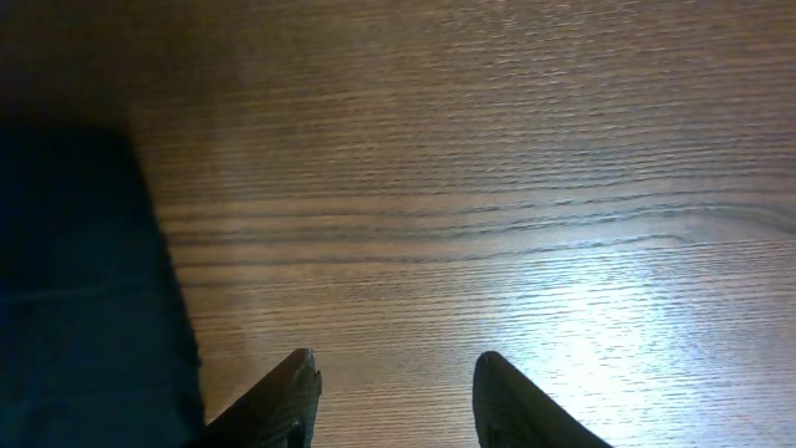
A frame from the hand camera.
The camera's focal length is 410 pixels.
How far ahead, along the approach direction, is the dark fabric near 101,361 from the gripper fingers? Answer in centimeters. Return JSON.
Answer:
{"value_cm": 6.7}
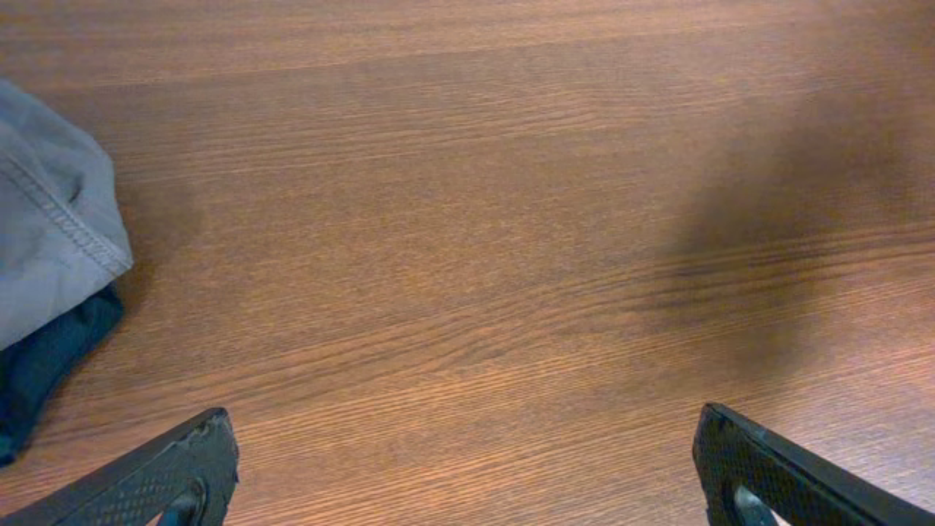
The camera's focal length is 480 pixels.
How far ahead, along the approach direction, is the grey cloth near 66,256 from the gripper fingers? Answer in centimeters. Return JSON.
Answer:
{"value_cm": 15.4}
